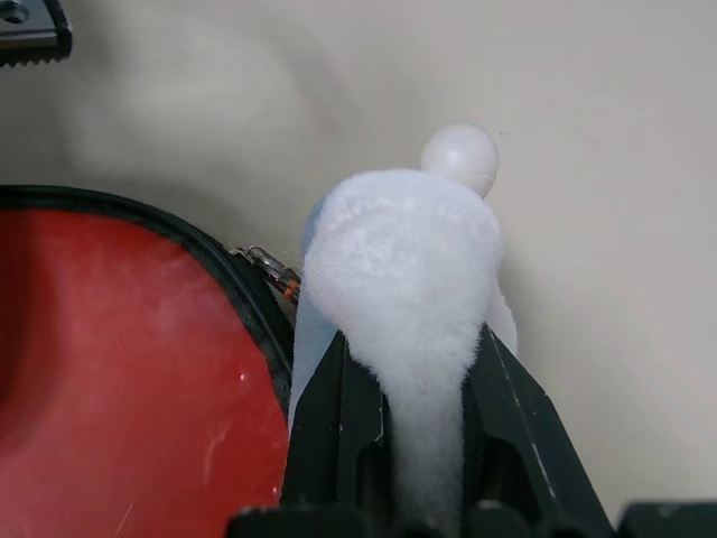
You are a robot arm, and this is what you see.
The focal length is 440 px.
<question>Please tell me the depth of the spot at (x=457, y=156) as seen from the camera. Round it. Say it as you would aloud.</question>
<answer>Nine centimetres.</answer>
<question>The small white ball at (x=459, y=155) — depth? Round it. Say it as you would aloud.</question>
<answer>Nine centimetres.</answer>
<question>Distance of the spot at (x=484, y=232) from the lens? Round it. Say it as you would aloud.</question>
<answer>Eight centimetres.</answer>
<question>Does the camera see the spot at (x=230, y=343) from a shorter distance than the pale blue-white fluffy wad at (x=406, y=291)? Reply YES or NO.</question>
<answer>NO.</answer>
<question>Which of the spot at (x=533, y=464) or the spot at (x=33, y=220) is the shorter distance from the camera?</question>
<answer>The spot at (x=533, y=464).</answer>
